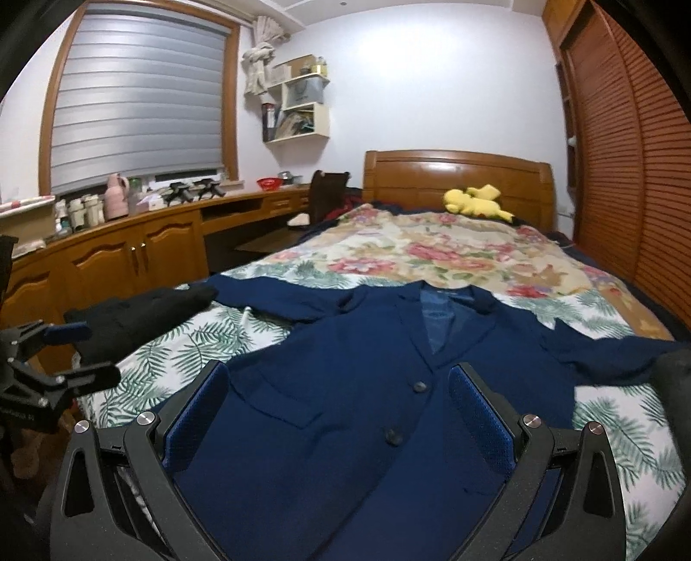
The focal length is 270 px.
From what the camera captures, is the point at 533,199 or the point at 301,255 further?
the point at 533,199

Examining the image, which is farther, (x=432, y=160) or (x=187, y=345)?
(x=432, y=160)

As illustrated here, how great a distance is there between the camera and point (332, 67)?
175.1 cm

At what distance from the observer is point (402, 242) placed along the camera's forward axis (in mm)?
1166

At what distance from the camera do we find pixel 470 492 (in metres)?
0.165

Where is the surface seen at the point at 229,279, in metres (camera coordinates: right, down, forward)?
(-0.308, -0.023, 0.719)

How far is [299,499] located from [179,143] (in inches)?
77.93

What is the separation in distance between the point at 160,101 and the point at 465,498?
84.16 inches

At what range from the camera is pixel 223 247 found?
1.496 metres

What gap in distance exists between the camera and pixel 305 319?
0.494 meters

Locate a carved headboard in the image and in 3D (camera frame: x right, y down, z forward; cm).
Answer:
(457, 177), at (84.9, -78.2, 163.1)

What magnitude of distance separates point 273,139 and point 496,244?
194.3 cm

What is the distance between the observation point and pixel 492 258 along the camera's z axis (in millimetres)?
923

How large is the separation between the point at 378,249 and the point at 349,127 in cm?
145.4

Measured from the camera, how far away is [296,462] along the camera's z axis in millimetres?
212

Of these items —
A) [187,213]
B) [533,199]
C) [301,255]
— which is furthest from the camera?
[533,199]

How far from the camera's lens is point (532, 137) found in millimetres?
1328

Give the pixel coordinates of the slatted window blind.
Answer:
[138,99]

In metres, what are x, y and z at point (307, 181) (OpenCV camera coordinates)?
(-0.271, -0.956, 2.265)
